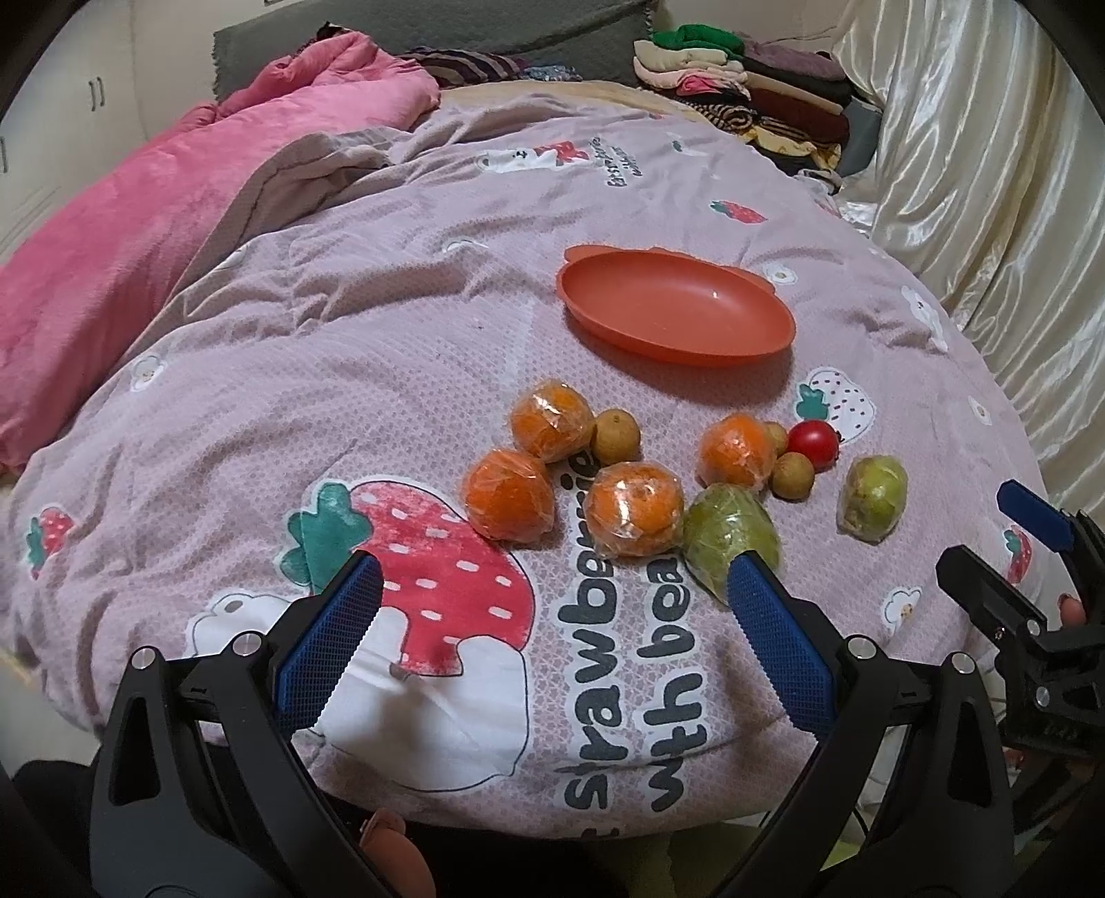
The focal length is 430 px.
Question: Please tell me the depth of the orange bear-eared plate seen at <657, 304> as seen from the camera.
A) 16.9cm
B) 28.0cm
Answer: B)

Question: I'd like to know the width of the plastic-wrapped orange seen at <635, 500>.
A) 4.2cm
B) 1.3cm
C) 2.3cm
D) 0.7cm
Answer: A)

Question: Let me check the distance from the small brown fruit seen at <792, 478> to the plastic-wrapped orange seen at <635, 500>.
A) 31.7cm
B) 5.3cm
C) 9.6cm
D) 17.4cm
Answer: C)

